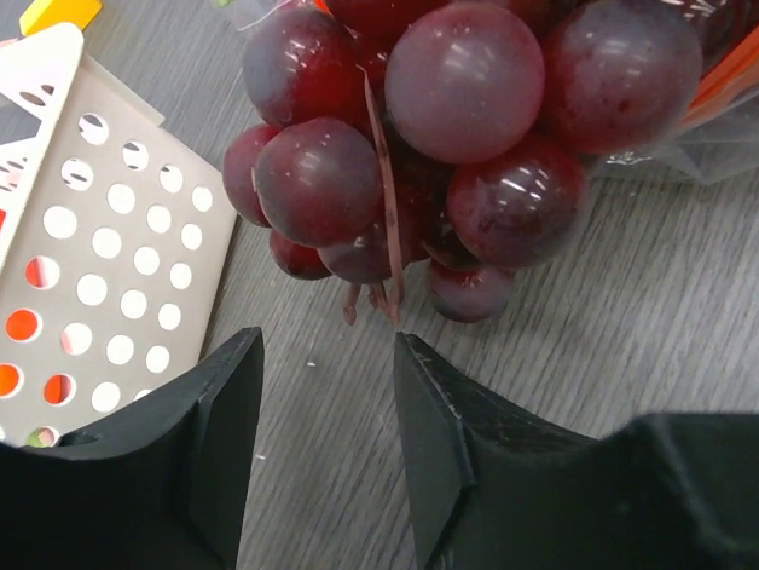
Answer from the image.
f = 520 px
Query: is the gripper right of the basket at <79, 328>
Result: Yes.
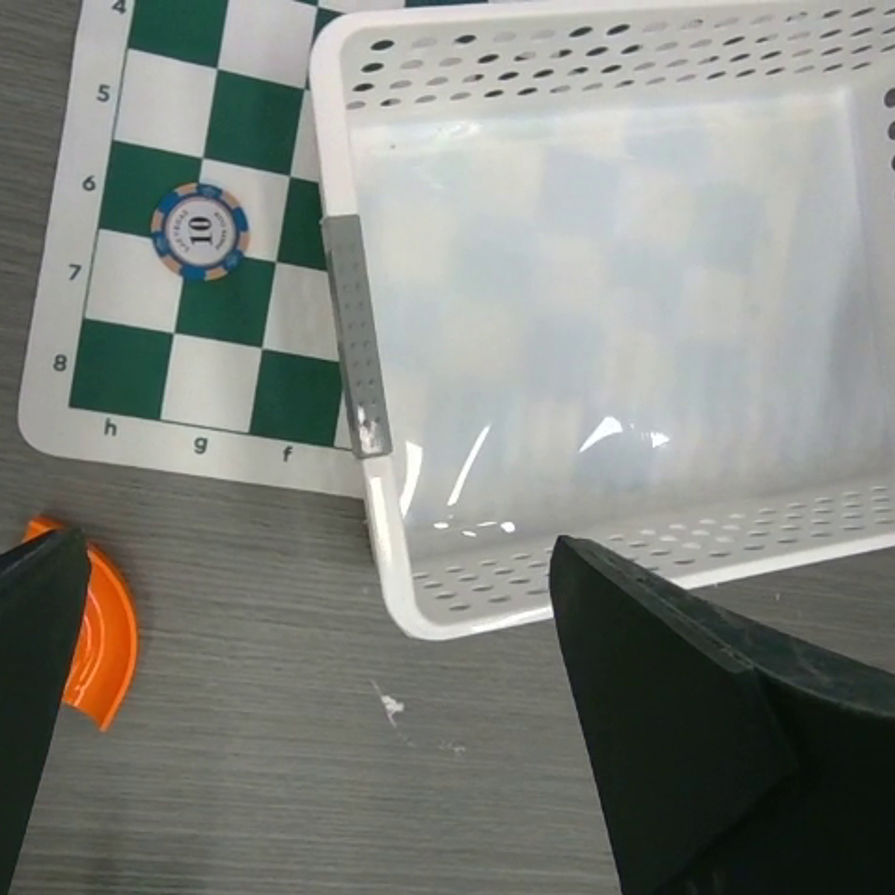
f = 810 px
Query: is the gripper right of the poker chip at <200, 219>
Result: Yes.
